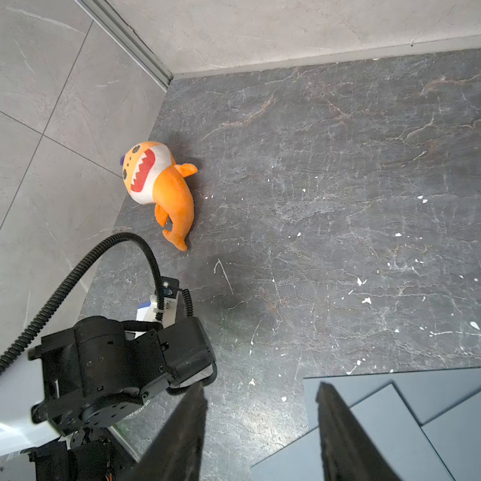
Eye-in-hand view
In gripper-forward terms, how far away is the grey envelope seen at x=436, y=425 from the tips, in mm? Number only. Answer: 113
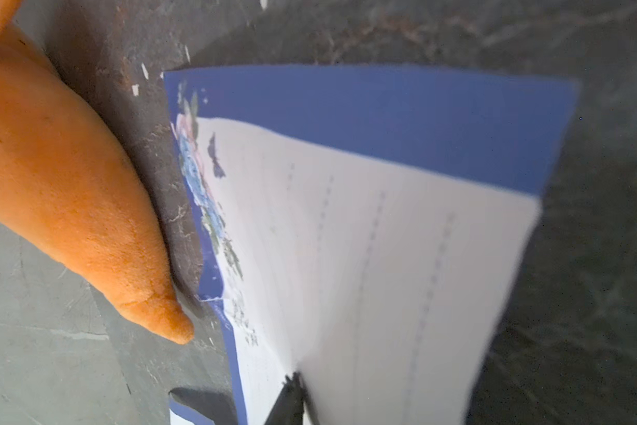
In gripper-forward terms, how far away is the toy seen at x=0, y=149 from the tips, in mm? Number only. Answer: 59
